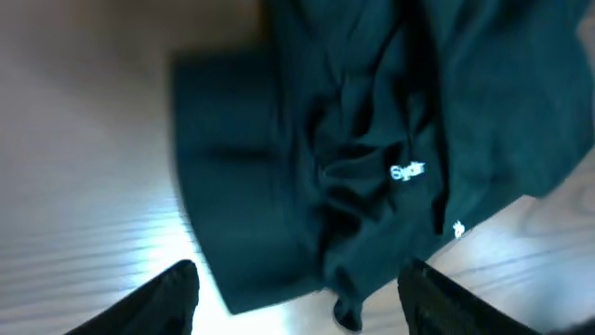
Determine the lateral and vertical displacement of the end effector required to align it with the crumpled black shirt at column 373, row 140 in the tool frame. Use a full sentence.

The lateral and vertical move bringing the gripper in line with the crumpled black shirt is 4.9 centimeters to the right and 0.0 centimeters up.

Robot, is the small white label under 7.2 centimeters from your finger tips? Yes or no?

No.

how far till the fingertips are even with the crumpled black shirt
Use a full sentence.

The approach depth from the fingertips to the crumpled black shirt is about 11.8 centimeters.

